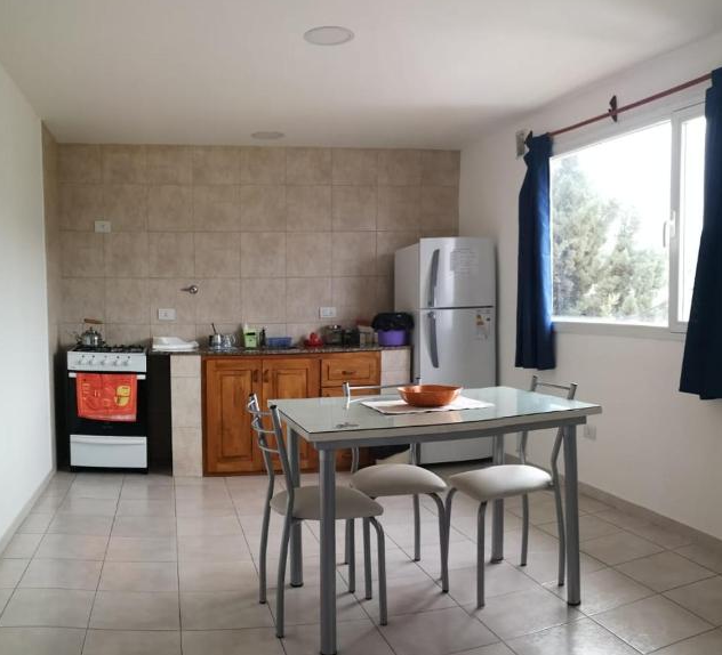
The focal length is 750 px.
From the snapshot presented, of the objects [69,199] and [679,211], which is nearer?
[679,211]

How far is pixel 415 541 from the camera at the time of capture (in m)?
3.65

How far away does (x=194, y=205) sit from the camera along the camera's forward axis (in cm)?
588

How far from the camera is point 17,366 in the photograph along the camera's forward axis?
4182 millimetres

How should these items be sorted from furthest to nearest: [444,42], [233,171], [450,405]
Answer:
[233,171] > [444,42] > [450,405]

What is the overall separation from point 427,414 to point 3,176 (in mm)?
2671

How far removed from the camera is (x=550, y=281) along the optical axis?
4918 millimetres

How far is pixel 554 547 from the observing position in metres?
3.70

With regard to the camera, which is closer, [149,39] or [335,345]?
[149,39]

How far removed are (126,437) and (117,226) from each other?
164cm

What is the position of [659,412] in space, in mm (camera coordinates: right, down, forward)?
(1603, 458, 3970)

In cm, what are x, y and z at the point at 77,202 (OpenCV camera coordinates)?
(-214, -94, 572)

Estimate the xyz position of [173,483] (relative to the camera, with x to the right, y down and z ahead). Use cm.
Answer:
(-132, 110, 519)

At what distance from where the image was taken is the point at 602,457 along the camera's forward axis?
175 inches

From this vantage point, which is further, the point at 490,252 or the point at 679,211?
the point at 490,252

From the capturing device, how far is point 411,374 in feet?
18.5

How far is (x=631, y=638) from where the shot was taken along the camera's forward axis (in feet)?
8.78

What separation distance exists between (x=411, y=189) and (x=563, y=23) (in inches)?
111

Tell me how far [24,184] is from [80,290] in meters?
1.32

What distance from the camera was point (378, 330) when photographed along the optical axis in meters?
5.66

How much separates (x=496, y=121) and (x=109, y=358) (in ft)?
10.4

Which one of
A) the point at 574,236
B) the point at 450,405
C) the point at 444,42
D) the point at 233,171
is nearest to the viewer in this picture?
the point at 450,405

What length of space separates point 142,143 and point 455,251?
8.29ft
